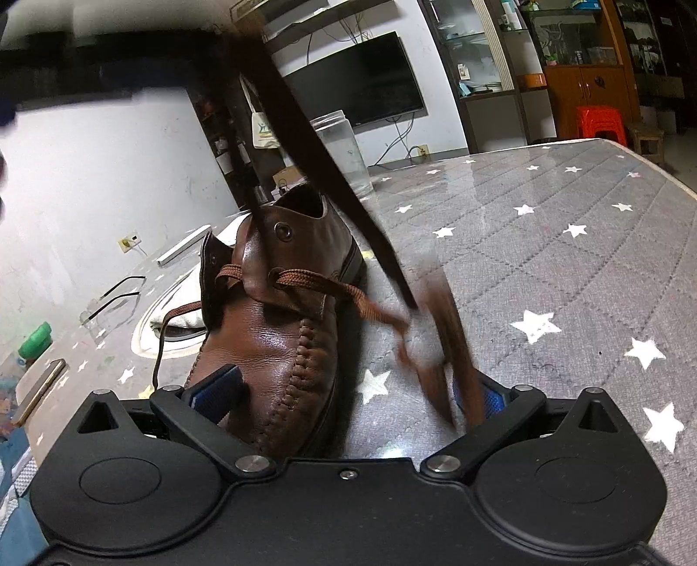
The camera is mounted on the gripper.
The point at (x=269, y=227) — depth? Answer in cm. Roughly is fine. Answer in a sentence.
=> Seen from the camera, the point at (x=269, y=227) lies at a depth of 17 cm.
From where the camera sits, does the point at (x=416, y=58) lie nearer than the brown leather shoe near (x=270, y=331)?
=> no
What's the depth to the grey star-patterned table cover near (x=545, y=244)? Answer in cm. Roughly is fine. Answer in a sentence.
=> From the lens, the grey star-patterned table cover near (x=545, y=244) is about 23 cm away.
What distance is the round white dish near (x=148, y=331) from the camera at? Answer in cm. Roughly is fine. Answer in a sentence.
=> The round white dish near (x=148, y=331) appears at a camera distance of 36 cm.
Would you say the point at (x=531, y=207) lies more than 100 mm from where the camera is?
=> yes
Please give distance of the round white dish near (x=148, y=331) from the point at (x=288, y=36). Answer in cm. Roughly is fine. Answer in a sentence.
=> The vector from the round white dish near (x=148, y=331) to the point at (x=288, y=36) has a length of 241 cm.
